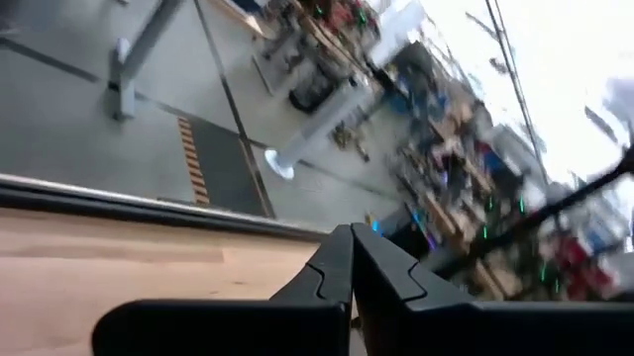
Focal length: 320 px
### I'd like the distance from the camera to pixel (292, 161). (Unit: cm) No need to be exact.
approx. 265 centimeters

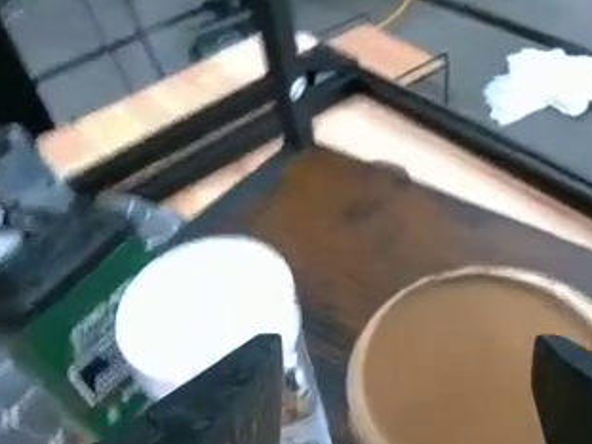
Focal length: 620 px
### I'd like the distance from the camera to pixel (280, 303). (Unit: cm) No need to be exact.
approx. 15 centimeters

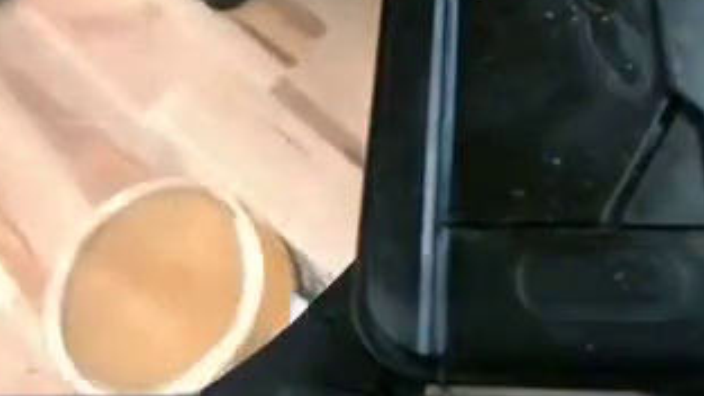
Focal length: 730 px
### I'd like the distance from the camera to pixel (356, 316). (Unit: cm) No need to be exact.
approx. 6 centimeters

